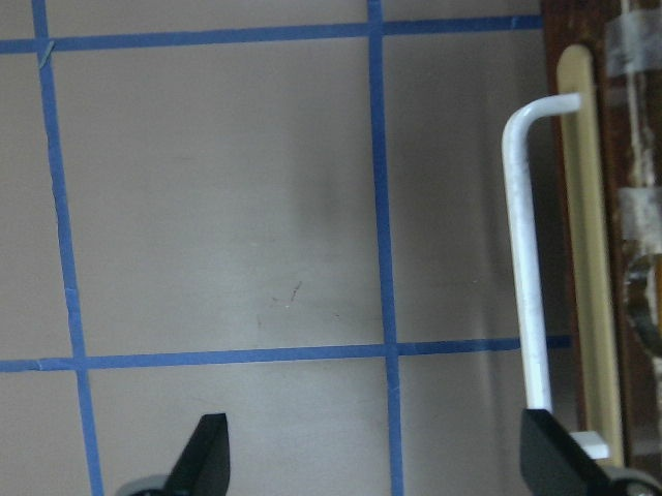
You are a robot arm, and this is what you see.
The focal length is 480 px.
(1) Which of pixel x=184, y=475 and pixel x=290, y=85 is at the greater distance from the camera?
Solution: Pixel x=290, y=85.
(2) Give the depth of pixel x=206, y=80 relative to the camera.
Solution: 328 millimetres.
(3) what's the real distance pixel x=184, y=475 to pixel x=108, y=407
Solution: 289 millimetres.
